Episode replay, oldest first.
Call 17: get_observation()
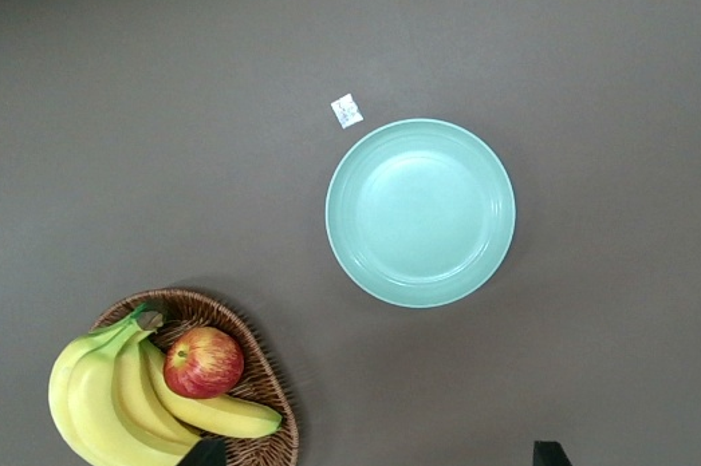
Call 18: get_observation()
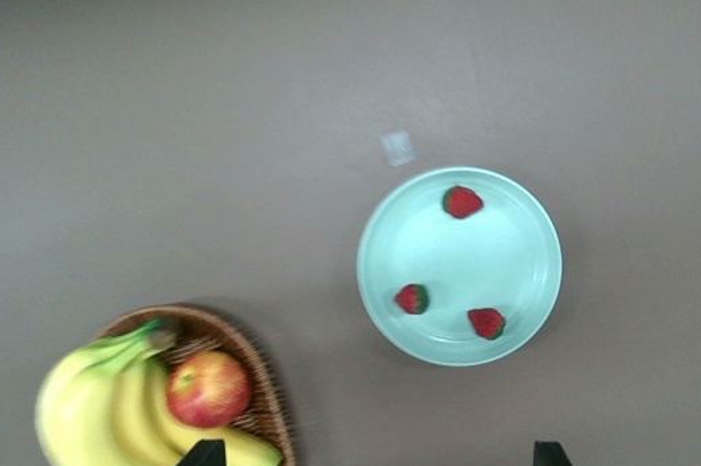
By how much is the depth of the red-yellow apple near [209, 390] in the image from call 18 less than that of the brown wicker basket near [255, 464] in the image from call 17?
11.6 cm
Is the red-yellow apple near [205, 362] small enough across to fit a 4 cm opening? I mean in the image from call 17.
Nope
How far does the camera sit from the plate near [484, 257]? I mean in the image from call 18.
About 52.3 cm
